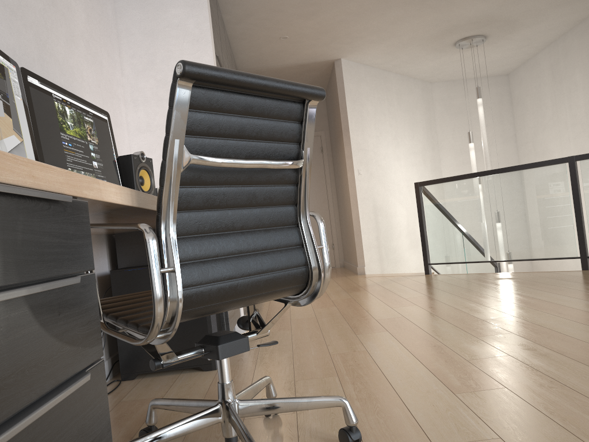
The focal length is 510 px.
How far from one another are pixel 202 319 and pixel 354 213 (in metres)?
4.14

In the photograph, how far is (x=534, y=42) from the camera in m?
6.57

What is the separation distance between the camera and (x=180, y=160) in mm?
1129

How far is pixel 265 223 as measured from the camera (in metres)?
1.37

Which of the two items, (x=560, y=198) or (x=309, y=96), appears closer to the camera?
(x=309, y=96)

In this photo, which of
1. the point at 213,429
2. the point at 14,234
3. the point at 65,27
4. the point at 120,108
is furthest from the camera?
the point at 120,108

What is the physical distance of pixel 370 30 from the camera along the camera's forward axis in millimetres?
5534

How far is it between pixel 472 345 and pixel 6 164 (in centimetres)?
218

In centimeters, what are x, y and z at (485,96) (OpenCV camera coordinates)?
(300, -194, 799)

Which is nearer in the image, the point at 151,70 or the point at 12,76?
the point at 12,76

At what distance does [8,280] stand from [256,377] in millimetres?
1722

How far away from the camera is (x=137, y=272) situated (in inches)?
95.5

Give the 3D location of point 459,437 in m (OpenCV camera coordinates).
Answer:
(0.45, 0.59, 1.40)

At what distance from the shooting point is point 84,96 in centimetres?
259

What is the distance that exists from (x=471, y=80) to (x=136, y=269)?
702 centimetres

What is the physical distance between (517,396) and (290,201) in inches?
38.8

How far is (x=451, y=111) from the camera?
7972mm

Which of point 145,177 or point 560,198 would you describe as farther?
point 560,198

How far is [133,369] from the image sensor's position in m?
2.41

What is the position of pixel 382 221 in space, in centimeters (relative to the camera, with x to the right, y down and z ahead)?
(115, 1, 666)

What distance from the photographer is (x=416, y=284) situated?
477cm

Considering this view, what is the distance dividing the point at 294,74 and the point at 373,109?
1.14 meters

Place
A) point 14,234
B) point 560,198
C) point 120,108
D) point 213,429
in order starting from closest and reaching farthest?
point 14,234, point 213,429, point 120,108, point 560,198
